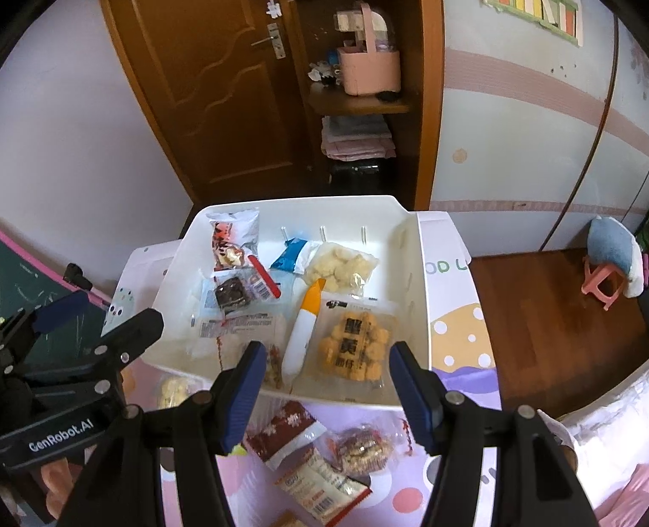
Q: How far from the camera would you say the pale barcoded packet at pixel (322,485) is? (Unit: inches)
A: 7.6
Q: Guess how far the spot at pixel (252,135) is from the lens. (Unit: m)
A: 1.252
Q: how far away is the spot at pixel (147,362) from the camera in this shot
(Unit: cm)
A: 22.8
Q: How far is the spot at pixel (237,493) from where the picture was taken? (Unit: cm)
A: 20.2
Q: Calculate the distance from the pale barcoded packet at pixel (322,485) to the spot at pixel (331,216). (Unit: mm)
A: 332
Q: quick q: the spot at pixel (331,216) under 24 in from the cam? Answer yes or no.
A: yes
